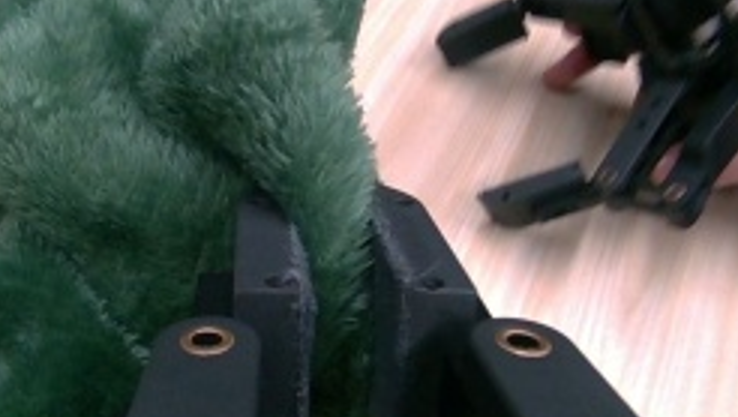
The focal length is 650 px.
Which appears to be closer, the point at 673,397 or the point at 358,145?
the point at 358,145

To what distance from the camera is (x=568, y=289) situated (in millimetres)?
281

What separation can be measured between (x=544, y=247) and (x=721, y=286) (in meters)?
0.083

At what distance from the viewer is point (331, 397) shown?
9.7cm

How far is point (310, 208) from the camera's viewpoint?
9.2cm

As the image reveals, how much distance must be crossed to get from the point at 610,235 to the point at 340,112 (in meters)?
0.240

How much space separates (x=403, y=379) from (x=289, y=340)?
1.5 cm

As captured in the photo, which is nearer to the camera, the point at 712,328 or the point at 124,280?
the point at 124,280

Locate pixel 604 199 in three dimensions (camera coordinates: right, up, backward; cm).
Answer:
(8.6, 0.3, -25.8)

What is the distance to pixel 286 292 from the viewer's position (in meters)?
0.077

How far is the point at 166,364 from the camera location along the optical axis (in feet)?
0.212

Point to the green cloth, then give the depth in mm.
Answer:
(142, 139), 93 mm

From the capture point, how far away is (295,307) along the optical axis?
7.8cm

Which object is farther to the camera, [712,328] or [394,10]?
[394,10]

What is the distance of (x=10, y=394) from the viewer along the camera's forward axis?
9.2 centimetres

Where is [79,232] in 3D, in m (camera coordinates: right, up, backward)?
(-0.043, -0.004, -0.092)

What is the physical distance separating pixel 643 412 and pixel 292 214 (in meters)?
0.213

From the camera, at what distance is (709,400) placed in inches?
10.70
